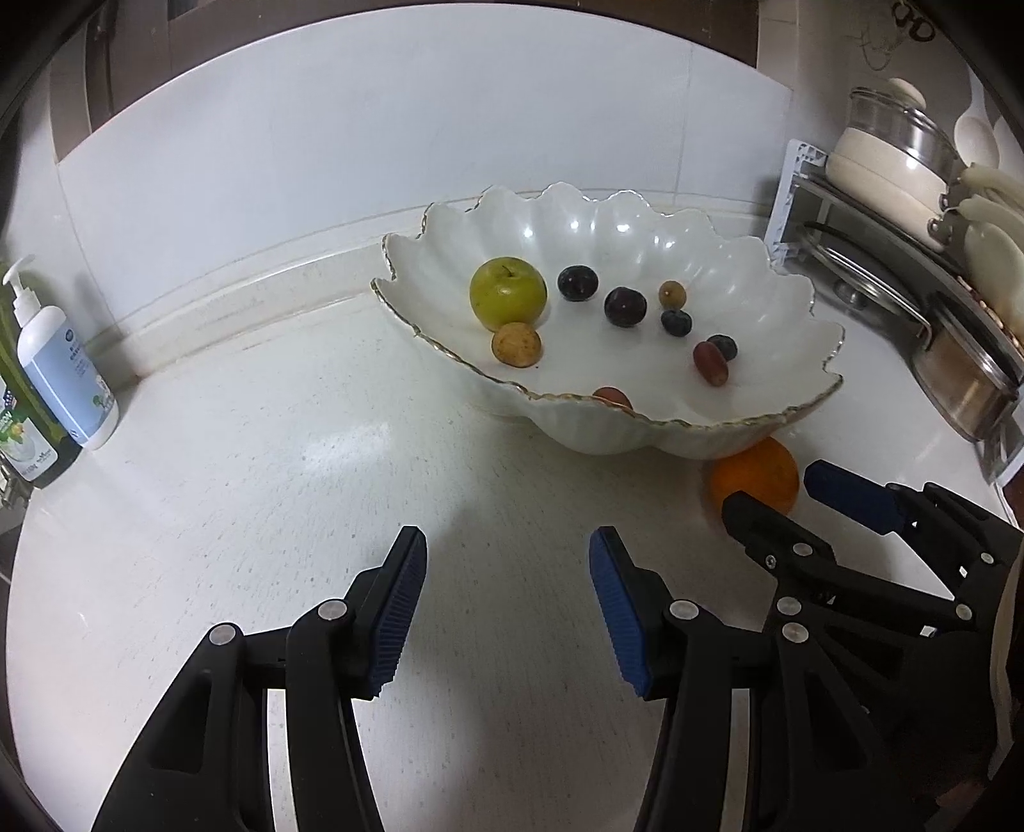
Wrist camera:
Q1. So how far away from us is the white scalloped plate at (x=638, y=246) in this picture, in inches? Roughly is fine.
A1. 12 in

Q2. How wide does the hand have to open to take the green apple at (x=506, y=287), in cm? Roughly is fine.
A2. 5 cm

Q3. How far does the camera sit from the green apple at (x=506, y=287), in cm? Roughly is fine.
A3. 22 cm

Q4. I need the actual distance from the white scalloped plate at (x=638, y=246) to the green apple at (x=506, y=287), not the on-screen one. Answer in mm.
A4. 157 mm

